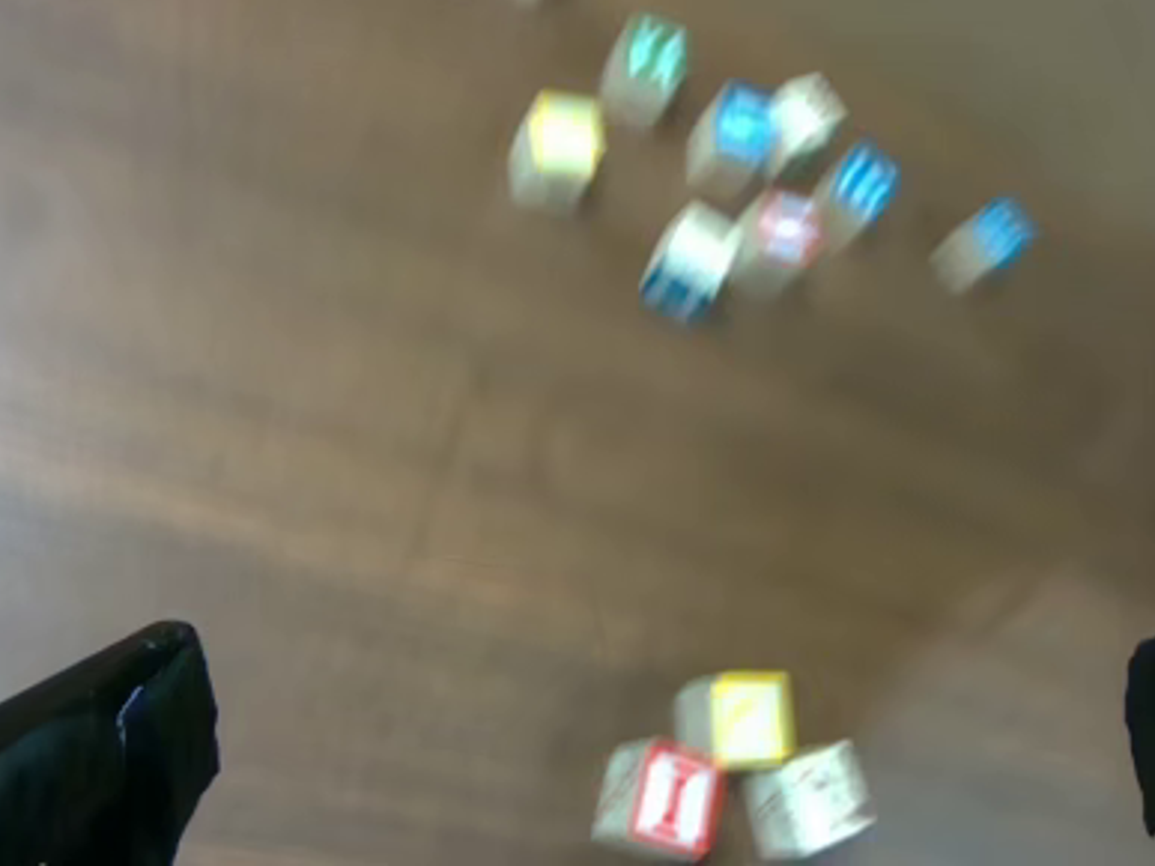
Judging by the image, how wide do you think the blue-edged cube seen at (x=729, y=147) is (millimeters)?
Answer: 39 millimeters
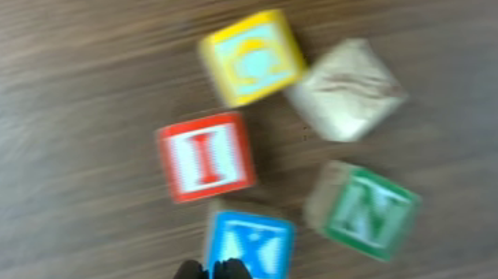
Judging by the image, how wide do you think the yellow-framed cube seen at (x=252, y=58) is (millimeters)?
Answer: 34 millimeters
